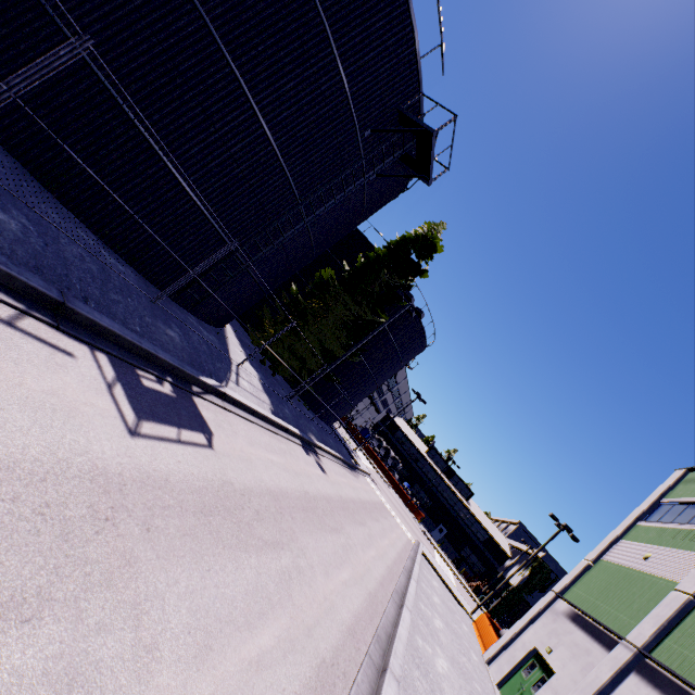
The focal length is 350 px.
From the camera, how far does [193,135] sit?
1012 centimetres

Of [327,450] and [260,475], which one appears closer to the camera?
[260,475]

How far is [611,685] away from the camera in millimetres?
10828

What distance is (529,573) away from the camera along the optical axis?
45.6 meters

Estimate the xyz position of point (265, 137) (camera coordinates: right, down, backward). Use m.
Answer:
(-2.61, -6.70, -11.08)

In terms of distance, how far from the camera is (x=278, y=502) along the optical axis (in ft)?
28.1

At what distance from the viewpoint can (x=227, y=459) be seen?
7.67 meters

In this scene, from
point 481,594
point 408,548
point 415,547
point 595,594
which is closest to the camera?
point 595,594

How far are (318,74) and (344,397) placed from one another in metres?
23.8

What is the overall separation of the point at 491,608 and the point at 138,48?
59984mm

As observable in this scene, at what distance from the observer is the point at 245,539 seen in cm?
604

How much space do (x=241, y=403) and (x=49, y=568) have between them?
8078 mm

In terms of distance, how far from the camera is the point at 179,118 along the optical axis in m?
9.77

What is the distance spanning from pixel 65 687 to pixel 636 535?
77.2ft

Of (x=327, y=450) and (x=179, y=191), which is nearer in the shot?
(x=179, y=191)

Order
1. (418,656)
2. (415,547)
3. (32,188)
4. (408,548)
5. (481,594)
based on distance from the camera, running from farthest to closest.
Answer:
1. (481,594)
2. (415,547)
3. (408,548)
4. (418,656)
5. (32,188)

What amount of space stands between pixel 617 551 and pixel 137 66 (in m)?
27.5

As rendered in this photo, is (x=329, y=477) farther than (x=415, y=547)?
No

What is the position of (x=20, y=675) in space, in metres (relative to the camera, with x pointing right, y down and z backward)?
(-2.19, 2.19, -2.32)

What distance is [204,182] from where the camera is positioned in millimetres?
10898

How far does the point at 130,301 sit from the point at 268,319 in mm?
14972

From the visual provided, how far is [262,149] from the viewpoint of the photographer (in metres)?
11.2

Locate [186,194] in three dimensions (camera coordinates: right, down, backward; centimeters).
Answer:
(-502, -475, -1081)
